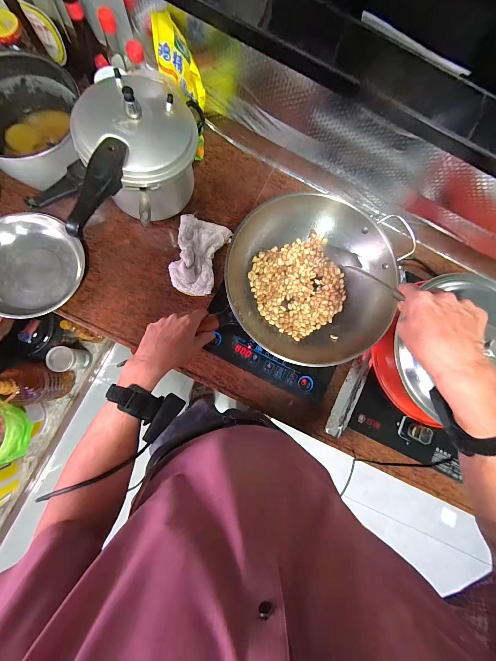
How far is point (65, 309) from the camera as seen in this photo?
1.932ft

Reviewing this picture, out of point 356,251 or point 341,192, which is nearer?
point 356,251

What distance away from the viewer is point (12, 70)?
0.570m

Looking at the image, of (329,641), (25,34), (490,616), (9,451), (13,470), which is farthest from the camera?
(13,470)

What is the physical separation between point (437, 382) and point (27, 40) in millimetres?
1011

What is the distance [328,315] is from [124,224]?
533mm

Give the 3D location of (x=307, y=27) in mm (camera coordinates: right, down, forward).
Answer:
(122, -622, 543)

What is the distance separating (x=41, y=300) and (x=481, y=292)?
1039 mm

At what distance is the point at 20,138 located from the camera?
609 millimetres

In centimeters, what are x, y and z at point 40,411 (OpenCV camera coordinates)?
(-90.2, 35.1, 115.1)

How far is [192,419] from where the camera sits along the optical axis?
559mm

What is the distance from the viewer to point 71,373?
48.00 inches

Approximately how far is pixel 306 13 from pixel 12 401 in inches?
54.67

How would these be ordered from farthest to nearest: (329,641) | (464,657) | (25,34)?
(25,34) > (464,657) > (329,641)

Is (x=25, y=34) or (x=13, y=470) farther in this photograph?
(x=13, y=470)

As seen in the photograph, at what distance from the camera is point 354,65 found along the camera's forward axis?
55.7 cm

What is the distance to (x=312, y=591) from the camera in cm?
19.2

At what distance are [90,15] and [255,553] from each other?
952 millimetres

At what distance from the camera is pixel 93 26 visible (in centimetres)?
55.6

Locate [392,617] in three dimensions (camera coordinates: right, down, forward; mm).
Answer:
(109, 217, 200)

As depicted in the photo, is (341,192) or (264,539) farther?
(341,192)

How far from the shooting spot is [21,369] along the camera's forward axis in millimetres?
1007

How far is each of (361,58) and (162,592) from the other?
87.9 cm
